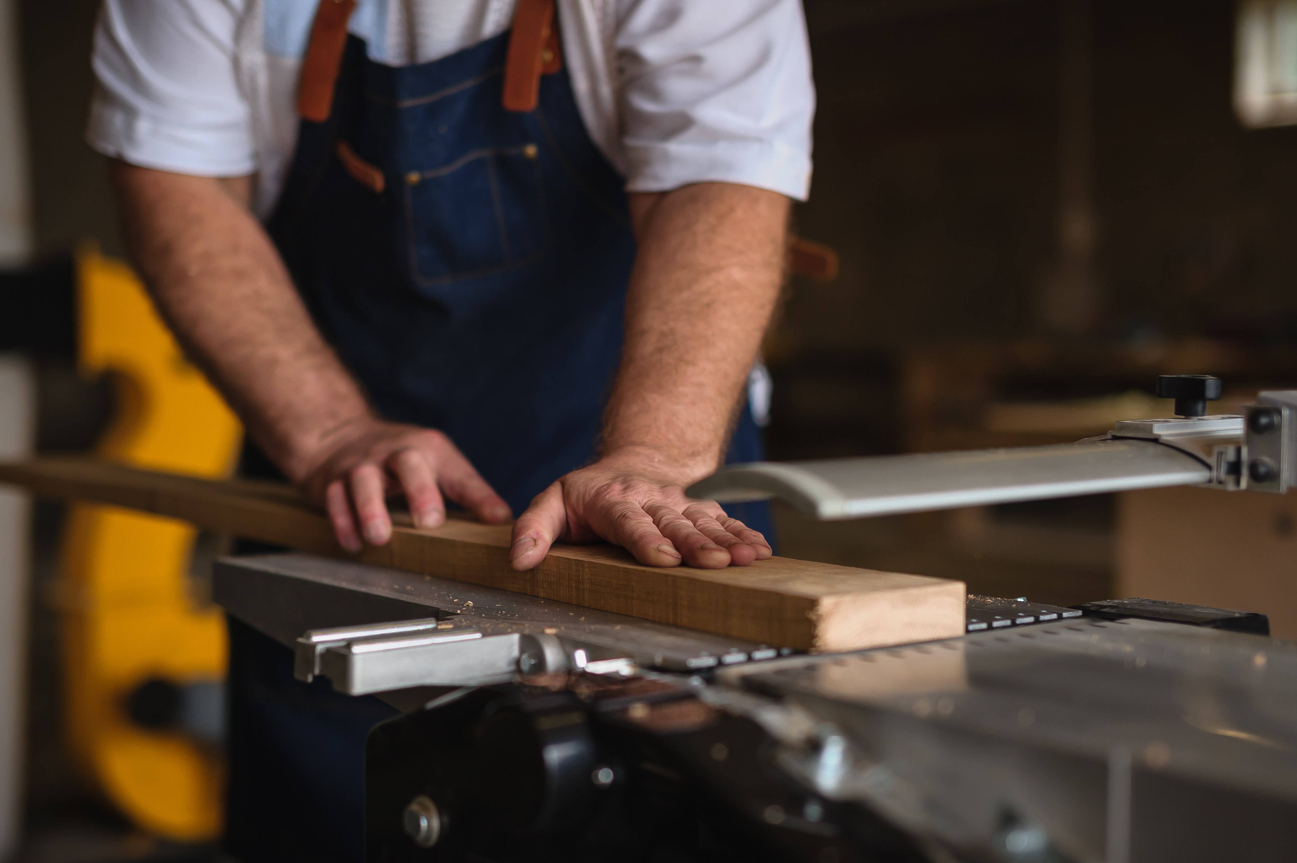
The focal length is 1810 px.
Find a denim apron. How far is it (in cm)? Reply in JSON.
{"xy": [433, 350], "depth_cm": 129.0}
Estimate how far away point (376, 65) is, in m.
1.242
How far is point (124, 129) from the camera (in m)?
1.267
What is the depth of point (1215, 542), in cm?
154.3
